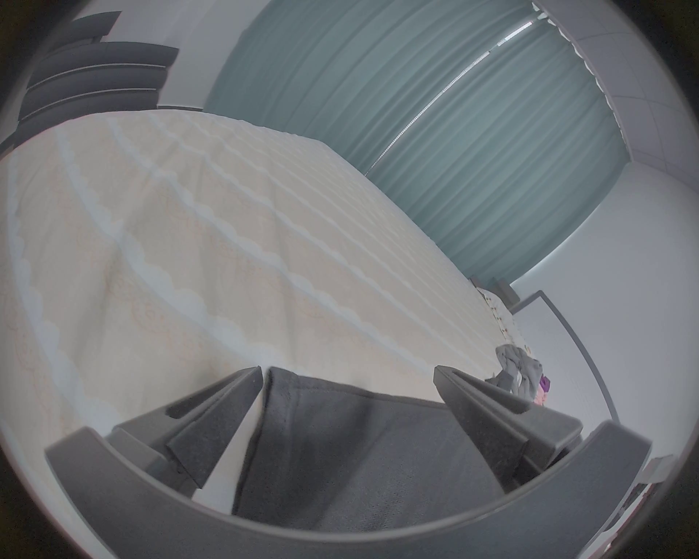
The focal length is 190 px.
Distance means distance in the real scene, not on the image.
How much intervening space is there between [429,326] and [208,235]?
0.32 m

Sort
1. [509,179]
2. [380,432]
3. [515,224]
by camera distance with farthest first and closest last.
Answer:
[515,224], [509,179], [380,432]

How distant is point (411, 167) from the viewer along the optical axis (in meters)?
1.18

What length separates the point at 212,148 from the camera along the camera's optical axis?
0.21 m

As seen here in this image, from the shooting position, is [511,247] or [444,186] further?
[511,247]

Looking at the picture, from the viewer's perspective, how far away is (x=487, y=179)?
1.09m

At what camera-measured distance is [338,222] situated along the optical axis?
30.6 cm

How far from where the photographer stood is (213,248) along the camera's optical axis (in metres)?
0.13

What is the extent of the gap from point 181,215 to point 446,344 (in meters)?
0.39

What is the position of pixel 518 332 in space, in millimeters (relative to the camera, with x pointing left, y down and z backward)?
(-1053, 320, -888)

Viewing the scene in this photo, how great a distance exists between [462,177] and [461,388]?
60.92 inches

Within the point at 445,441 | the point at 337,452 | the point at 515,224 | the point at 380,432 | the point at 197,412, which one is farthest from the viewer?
the point at 515,224

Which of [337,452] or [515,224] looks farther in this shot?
[515,224]

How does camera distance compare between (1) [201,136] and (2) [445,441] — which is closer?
(2) [445,441]

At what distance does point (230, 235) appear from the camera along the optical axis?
14.5 centimetres

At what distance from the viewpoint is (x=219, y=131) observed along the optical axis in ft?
0.83

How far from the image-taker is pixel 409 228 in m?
0.80

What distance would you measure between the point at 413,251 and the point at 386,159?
1.00 m

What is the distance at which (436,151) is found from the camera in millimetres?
1081

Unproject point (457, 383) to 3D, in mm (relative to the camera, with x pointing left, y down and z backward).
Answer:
(-49, 46, -71)

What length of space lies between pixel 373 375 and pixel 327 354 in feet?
0.16

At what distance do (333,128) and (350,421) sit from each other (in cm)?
155.0

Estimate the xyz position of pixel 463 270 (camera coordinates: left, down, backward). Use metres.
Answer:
(-1.074, -0.094, -1.589)
